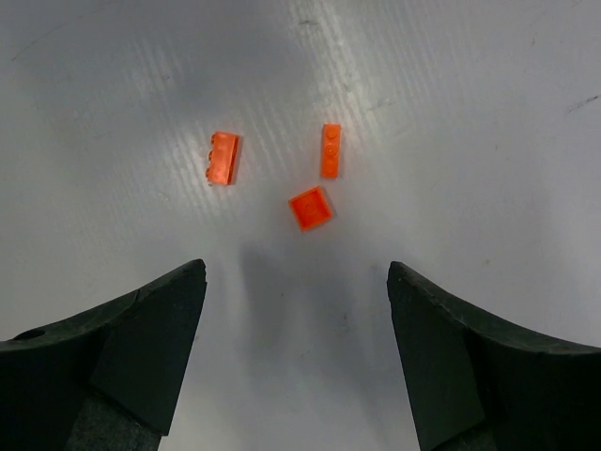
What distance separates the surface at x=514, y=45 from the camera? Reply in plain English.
The surface at x=514, y=45 lies at roughly 16.7 centimeters from the camera.
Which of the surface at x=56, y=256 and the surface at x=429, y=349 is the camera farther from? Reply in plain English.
Of the two, the surface at x=56, y=256 and the surface at x=429, y=349, the farther is the surface at x=56, y=256.
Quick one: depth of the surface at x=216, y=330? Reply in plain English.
The camera sees the surface at x=216, y=330 at a depth of 19.2 centimeters.
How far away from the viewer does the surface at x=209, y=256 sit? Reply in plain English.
Judging by eye, the surface at x=209, y=256 is 18.6 centimeters from the camera.
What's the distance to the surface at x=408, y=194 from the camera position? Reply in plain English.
The distance between the camera and the surface at x=408, y=194 comes out to 17.8 centimeters.
